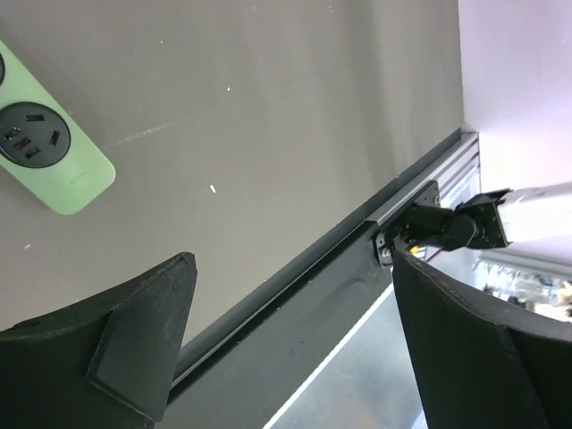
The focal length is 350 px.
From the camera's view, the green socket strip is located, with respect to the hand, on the left.
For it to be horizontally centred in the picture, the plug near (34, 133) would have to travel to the right.
